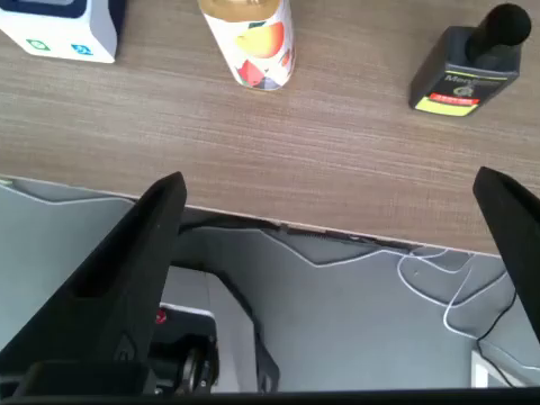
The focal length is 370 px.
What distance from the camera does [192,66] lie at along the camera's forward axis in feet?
1.287

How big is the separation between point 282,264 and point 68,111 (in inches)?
30.24

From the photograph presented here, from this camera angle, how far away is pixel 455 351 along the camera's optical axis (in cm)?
99.7

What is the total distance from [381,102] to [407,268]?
30.92 inches

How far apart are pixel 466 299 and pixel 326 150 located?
893 mm

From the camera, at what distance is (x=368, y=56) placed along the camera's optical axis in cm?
37.9

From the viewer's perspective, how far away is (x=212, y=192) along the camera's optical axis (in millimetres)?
374

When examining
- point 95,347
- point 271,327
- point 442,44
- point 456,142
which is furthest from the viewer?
point 271,327

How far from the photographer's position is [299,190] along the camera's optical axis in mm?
369

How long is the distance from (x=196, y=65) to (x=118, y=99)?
0.088 metres

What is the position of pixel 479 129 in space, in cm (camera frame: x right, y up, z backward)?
(21.9, 7.6, -36.5)

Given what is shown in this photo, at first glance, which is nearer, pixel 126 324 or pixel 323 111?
pixel 126 324

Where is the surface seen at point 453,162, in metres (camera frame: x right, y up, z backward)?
(0.190, 0.041, -0.362)

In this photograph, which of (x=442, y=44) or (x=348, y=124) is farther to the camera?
(x=348, y=124)

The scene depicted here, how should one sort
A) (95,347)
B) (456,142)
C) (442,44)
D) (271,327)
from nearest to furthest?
(95,347)
(442,44)
(456,142)
(271,327)

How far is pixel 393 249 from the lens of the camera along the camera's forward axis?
105.5 cm

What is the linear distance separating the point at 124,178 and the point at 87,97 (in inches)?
3.83

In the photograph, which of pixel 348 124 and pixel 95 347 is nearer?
pixel 95 347

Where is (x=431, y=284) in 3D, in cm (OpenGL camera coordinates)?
(47.1, -23.8, -103.2)

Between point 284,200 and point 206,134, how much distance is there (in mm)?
105

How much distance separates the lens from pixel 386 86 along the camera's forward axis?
1.231 feet

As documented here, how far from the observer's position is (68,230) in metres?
1.113

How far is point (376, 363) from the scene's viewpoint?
100.8cm
